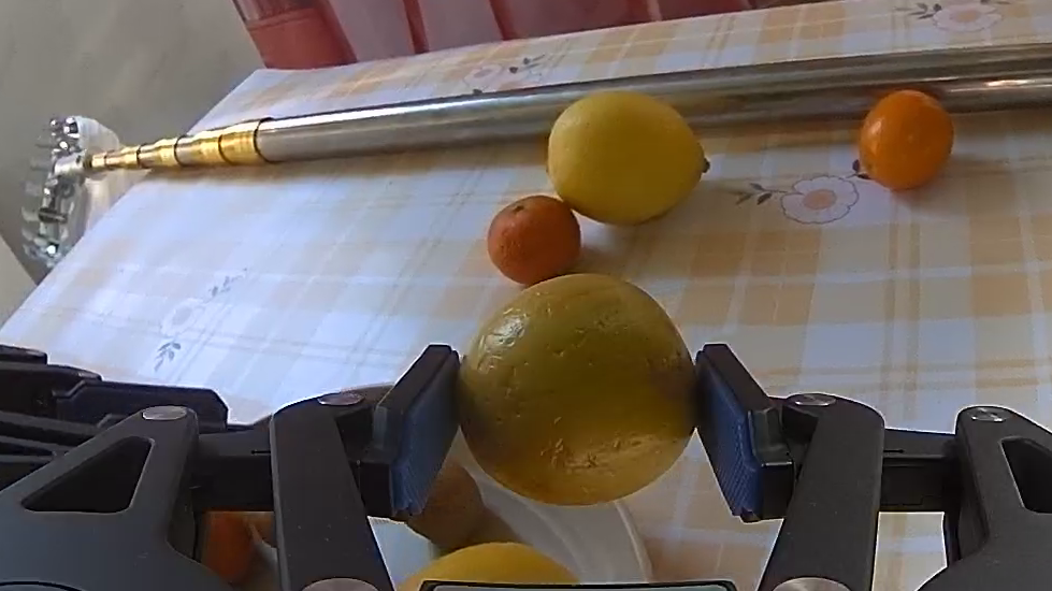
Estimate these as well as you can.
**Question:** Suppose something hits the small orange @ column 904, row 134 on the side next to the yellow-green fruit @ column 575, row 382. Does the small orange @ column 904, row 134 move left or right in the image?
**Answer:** right

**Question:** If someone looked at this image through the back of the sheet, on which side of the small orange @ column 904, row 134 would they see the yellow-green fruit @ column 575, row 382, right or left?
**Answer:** right

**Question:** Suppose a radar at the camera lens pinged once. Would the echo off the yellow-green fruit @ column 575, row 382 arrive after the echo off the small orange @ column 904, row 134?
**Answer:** no

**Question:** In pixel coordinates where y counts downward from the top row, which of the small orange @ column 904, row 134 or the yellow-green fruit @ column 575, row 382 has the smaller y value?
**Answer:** the small orange

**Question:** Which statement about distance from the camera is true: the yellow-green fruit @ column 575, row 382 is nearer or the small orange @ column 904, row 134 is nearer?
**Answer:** the yellow-green fruit is nearer

